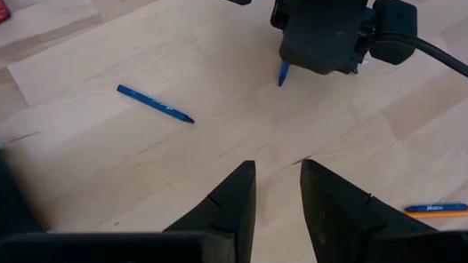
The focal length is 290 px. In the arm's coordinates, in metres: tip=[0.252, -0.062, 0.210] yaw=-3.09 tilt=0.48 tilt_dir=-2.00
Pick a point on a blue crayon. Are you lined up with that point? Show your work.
Blue crayon: at (433, 206)
Spot straight below the gripper: (214, 156)
Offset right in the image ≈ 0.279 m
Offset up in the image ≈ -0.068 m
Image right, in the arm's axes = (cos(yaw), sin(yaw)) = (cos(-3.09), sin(-3.09)) = (-0.999, -0.052)
Image up, in the arm's axes = (-sin(yaw), cos(yaw)) = (0.052, -0.999)
Move = offset right × image right + offset up × image up = 0.279 × (-0.999, -0.052) + (-0.068) × (0.052, -0.999) = (-0.282, 0.053) m
New position = tip + move = (0.252, -0.062) + (-0.282, 0.053) = (-0.030, -0.009) m
Distance to move = √((-0.282)² + 0.053²) = 0.287 m
Lined up (within 0.02 m)? 0.287 ≥ 0.02, so no
